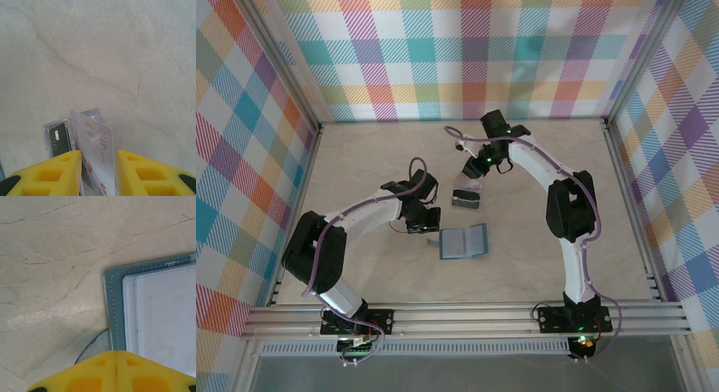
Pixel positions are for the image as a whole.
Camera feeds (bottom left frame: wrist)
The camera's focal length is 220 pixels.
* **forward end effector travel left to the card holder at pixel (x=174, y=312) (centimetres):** 5.3
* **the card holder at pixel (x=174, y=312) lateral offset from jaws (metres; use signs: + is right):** 0.038
